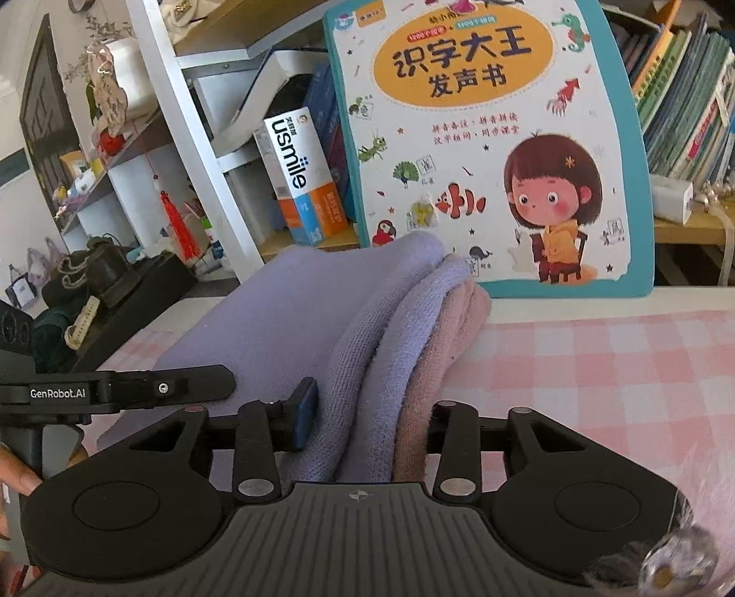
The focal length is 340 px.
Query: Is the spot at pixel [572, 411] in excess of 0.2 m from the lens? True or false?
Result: false
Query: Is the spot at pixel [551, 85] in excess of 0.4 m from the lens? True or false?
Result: false
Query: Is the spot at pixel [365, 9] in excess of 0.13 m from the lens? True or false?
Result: true
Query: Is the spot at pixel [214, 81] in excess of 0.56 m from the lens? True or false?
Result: false
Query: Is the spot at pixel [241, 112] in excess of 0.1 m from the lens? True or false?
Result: true
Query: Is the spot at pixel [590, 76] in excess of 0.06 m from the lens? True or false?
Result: true
